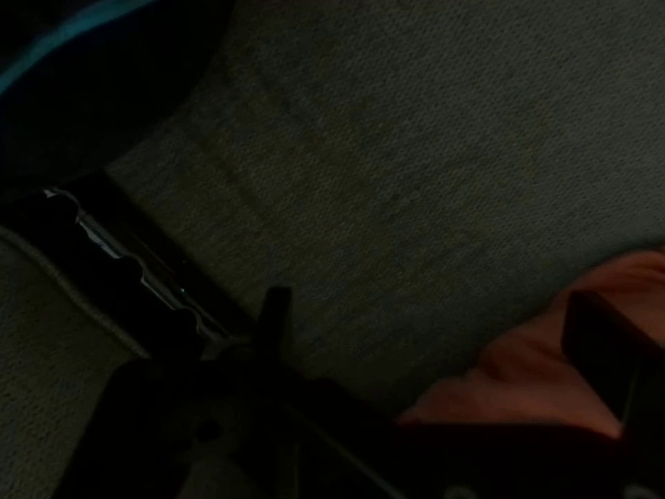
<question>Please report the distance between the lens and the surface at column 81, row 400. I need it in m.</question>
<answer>roughly 0.262m</answer>
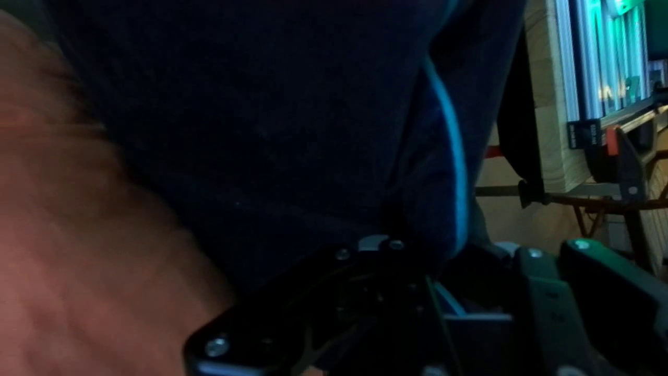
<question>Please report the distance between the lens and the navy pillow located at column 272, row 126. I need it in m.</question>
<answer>roughly 0.141m</answer>
